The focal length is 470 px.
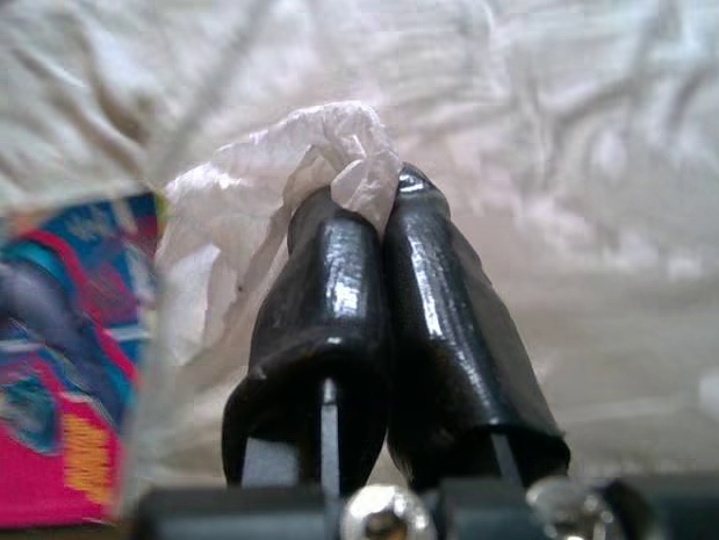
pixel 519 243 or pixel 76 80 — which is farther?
pixel 76 80

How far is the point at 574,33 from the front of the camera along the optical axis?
0.337 metres

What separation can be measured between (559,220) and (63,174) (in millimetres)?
289

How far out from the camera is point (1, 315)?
0.209 meters

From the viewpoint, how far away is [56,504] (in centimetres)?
16.7

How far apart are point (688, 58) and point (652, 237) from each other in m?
0.164

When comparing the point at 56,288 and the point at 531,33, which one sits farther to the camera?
the point at 531,33

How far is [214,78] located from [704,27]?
0.349m

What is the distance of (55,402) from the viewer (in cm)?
18.6

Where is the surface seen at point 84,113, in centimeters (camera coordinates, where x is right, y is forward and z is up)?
(-18.6, 31.1, 10.6)

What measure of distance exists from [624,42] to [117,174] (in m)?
0.351

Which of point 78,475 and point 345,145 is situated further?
point 78,475

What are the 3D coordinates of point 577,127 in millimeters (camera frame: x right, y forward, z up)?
(134, 284, 88)

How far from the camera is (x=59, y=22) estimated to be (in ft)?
1.232

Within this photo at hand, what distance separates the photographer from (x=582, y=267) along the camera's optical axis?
22.8 cm

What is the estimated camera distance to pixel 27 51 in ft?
1.166

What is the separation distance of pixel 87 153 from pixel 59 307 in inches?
4.95

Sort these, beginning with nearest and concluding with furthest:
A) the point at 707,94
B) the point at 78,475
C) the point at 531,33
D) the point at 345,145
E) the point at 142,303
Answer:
the point at 345,145, the point at 78,475, the point at 142,303, the point at 707,94, the point at 531,33

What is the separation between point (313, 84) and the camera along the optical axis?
0.319 m

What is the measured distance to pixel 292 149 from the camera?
9.2 centimetres

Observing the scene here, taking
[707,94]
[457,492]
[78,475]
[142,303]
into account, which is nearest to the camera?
[457,492]

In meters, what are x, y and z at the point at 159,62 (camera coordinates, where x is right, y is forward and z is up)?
(-0.145, 0.334, 0.151)

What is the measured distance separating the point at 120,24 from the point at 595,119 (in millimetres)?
364
